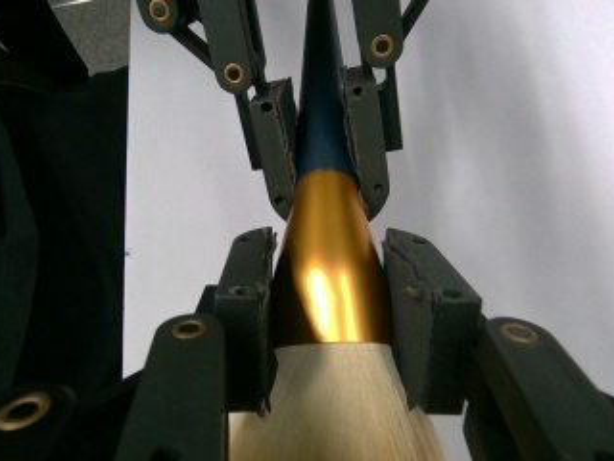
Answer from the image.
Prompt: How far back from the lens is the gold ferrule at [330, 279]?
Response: About 8.0 cm from the camera.

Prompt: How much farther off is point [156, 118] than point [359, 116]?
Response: Looks like 11.5 cm.

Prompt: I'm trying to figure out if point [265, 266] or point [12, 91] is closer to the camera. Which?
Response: The nearer one is point [265, 266].

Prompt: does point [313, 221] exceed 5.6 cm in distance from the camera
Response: Yep.

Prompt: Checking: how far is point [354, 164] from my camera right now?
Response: The depth is 10.7 cm.

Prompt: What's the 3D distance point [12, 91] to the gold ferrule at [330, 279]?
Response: 35.4 cm or so.

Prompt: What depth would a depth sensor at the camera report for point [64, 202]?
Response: Approximately 28.2 cm.

